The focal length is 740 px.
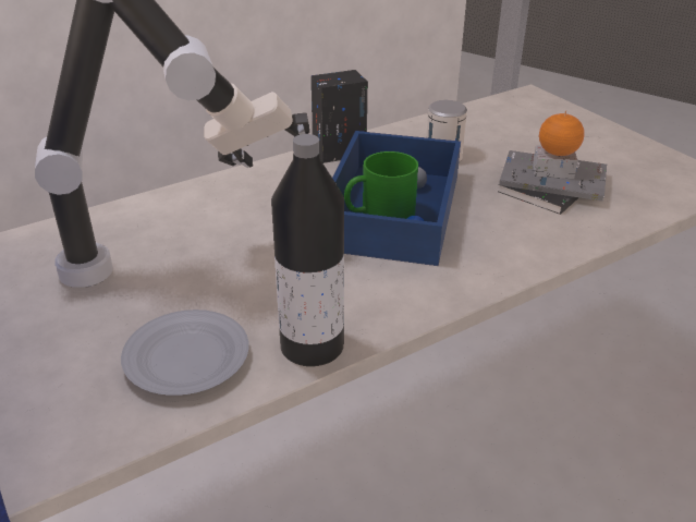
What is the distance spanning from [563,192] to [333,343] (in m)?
0.580

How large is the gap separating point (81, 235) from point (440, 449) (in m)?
1.266

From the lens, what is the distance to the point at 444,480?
76.60 inches

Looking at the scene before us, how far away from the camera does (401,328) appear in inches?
41.43

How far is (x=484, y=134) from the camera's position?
5.142ft

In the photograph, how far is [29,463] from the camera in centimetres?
85.3

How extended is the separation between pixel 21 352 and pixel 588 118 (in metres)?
1.243

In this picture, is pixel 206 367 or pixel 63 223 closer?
pixel 206 367

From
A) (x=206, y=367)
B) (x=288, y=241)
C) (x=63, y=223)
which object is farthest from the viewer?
(x=63, y=223)

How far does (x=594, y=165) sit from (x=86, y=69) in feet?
3.020

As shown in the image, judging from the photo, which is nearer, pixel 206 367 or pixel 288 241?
pixel 288 241

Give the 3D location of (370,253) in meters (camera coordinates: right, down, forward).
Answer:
(0.037, -0.012, 1.191)

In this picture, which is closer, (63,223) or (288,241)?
(288,241)

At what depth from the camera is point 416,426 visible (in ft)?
6.874

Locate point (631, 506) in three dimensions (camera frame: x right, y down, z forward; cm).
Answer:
(71.8, 62.1, 188.4)

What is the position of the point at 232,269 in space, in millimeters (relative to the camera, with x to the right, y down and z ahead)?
(-182, 14, 1166)

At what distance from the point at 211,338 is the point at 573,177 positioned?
2.400ft

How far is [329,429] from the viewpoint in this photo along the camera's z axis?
2083mm

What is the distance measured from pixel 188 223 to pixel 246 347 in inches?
14.27

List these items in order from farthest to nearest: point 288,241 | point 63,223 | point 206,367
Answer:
point 63,223
point 206,367
point 288,241

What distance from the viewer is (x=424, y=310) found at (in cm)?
108.7

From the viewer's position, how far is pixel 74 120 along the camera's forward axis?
0.993 meters

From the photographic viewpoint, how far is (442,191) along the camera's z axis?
136.5 centimetres
